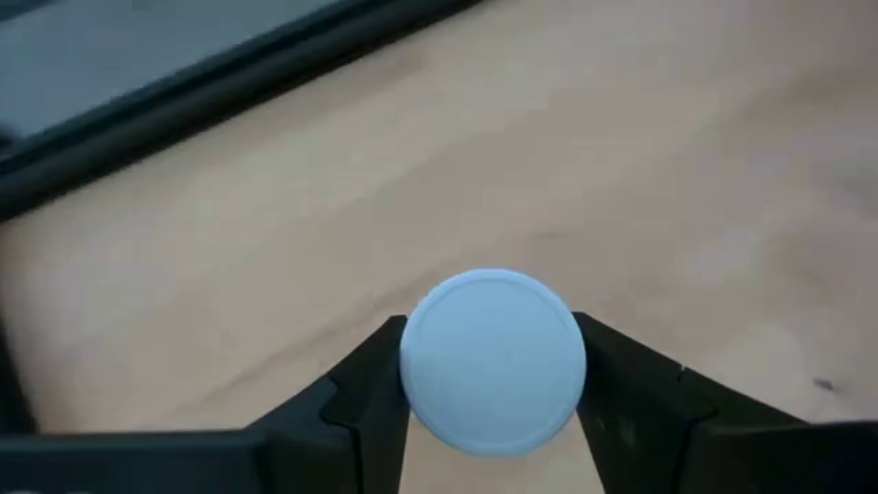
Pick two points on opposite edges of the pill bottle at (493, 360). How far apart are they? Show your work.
True size ≈ 3.5 cm
Edges: (493, 269), (493, 456)
Apparent size = 456 - 269 = 187 px
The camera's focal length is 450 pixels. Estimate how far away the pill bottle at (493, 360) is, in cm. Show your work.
Depth = focal length × true size / apparent size = 450 × 3.5 / 187 = 8.4 cm
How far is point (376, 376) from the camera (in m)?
0.07
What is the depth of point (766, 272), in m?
0.20
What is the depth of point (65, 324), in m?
0.20
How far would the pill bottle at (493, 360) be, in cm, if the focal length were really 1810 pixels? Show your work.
Depth = focal length × true size / apparent size = 1810 × 3.5 / 187 = 33.9 cm
